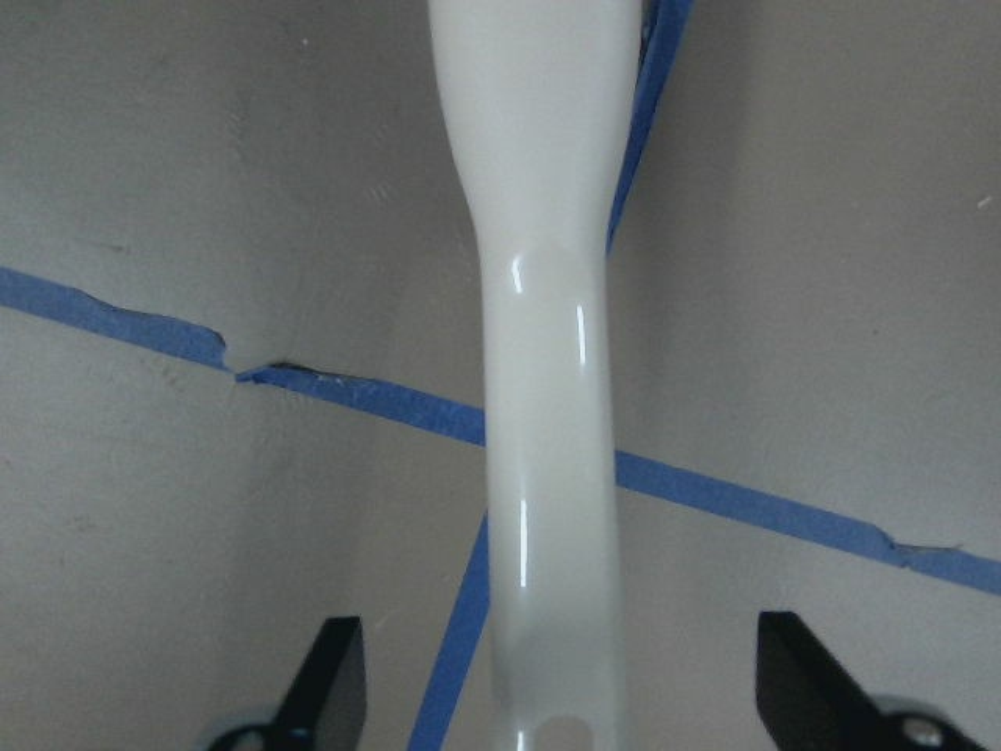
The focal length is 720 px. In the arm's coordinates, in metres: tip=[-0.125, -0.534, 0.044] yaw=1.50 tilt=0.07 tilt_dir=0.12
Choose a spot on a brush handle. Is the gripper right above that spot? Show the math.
Brush handle: at (537, 74)
Spot straight below the gripper: (558, 642)
Error right in the image ≈ -0.004 m
Error up in the image ≈ 0.116 m
Image right, in the arm's axes = (cos(yaw), sin(yaw)) = (cos(1.50), sin(1.50)) = (0.071, 0.997)
Image up, in the arm's axes = (-sin(yaw), cos(yaw)) = (-0.997, 0.071)
Move = error right × image right + error up × image up = -0.004 × (0.071, 0.997) + 0.116 × (-0.997, 0.071) = (-0.116, 0.004) m
Target = tip + move = (-0.125, -0.534) + (-0.116, 0.004) = (-0.241, -0.530) m
Length of the move = √((-0.116)² + 0.004²) = 0.116 m
Lined up (within 0.02 m)? 0.116 ≥ 0.02, so no
